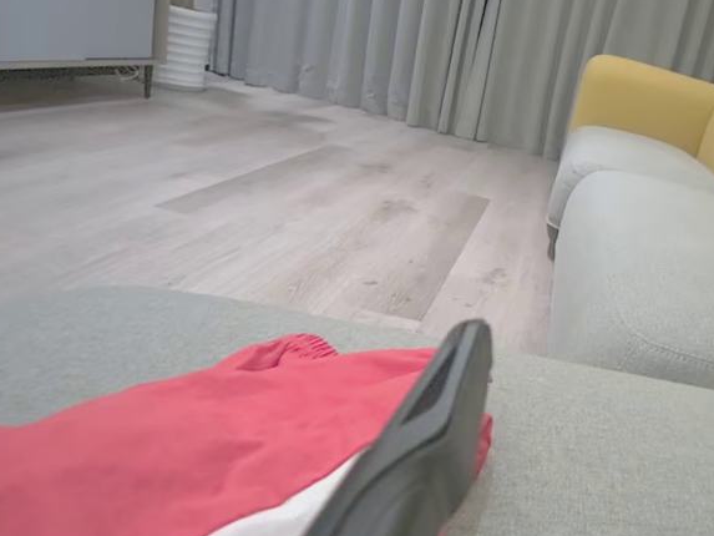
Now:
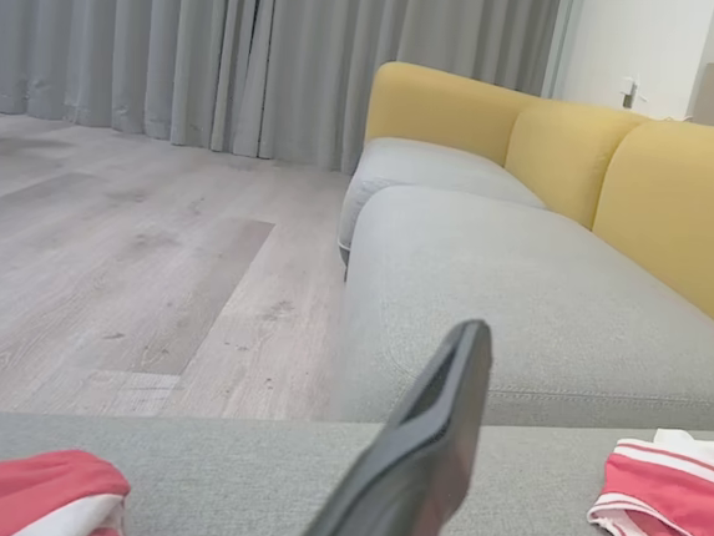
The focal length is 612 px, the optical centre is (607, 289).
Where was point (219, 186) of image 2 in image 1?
[444, 163]
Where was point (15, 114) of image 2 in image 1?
[289, 92]
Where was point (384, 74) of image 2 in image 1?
[593, 65]
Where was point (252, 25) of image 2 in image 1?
[480, 19]
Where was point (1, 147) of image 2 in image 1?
[281, 120]
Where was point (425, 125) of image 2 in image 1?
[626, 115]
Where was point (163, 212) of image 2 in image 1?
[402, 182]
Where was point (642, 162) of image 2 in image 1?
out of view
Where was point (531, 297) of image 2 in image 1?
out of view
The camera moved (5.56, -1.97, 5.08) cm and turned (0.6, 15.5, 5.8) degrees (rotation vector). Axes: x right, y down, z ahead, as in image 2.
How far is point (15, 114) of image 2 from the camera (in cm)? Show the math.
In image 1: (289, 92)
Lens distortion: too large to triangulate
Estimated depth ≈ 272.7 cm
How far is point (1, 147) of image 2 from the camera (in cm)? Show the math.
In image 1: (281, 120)
Lens distortion: too large to triangulate
Estimated depth ≈ 215.8 cm
